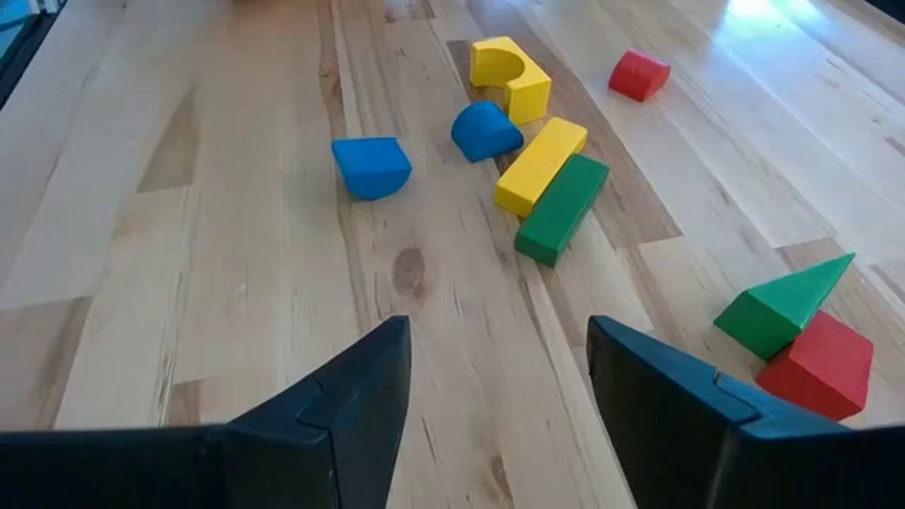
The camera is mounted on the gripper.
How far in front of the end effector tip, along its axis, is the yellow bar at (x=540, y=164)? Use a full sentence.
The forward distance from the fingertips along the gripper's axis to the yellow bar at (x=540, y=164) is 17.3 centimetres.
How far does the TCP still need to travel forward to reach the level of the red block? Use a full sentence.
Only counting the approach direction, the red block is forward of the fingertip plane by 6.0 centimetres.
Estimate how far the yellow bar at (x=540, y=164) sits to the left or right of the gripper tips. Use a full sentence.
The side offset from the fingertips to the yellow bar at (x=540, y=164) works out to 3.6 centimetres right.
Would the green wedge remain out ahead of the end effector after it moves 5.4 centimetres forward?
yes
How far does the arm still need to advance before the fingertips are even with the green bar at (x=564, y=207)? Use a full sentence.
The forward offset of the green bar at (x=564, y=207) from the gripper's fingertips along the gripper's axis is 14.6 centimetres.
